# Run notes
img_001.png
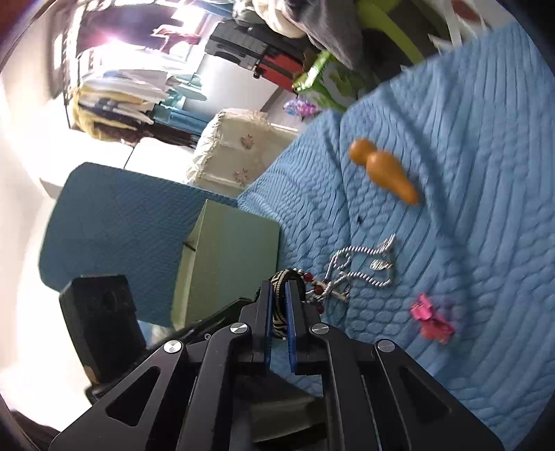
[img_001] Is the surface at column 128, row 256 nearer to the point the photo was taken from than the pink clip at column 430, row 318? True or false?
False.

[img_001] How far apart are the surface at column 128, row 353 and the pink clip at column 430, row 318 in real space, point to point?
Around 0.222 m.

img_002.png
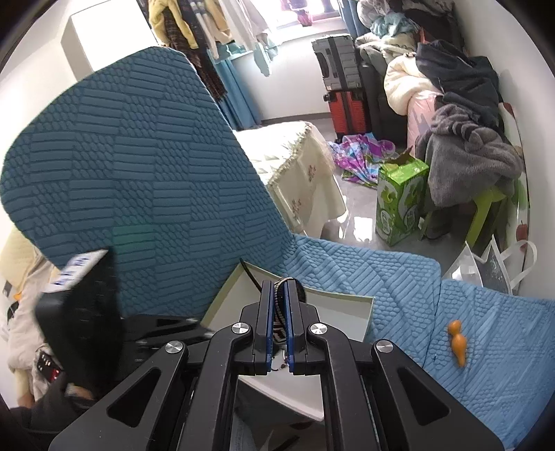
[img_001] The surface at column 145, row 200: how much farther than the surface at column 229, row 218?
Approximately 0.176 m.

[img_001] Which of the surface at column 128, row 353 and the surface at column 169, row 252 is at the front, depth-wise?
the surface at column 128, row 353

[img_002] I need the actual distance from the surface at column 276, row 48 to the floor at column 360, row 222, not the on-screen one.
I get 1.459 m.

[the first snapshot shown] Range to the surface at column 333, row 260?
Around 0.193 m.

